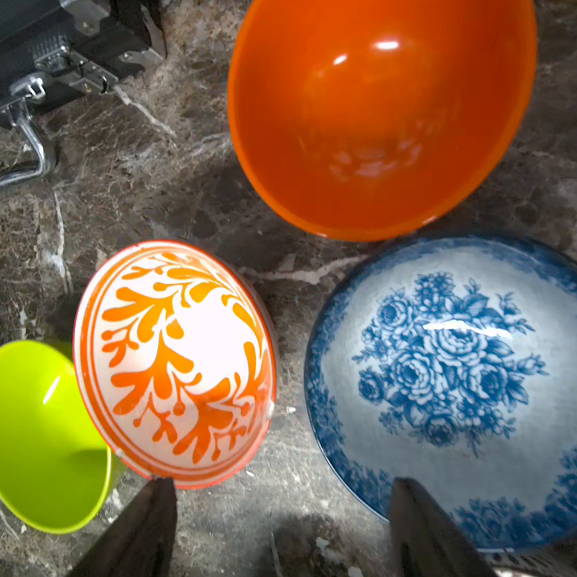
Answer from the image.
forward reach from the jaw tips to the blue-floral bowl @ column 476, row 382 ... 7.4 cm
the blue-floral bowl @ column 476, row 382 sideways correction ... right by 9.6 cm
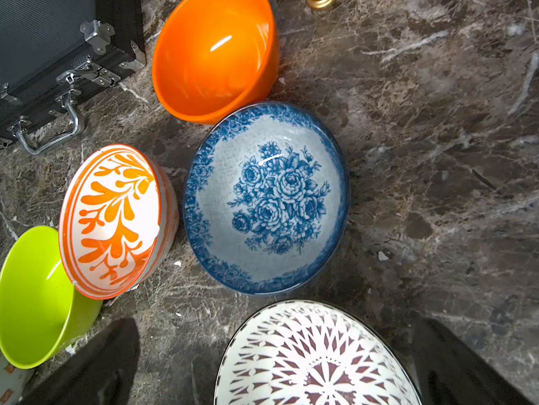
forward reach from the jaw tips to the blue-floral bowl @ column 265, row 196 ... 13.9 cm
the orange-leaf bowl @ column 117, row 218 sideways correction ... left by 14.9 cm
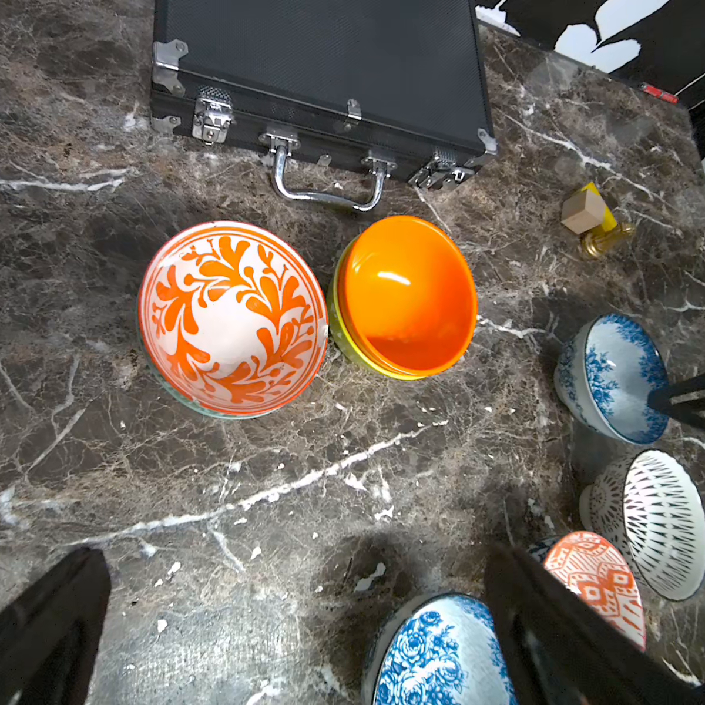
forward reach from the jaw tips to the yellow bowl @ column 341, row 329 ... 19.2 cm
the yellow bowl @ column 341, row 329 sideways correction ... right by 3.2 cm
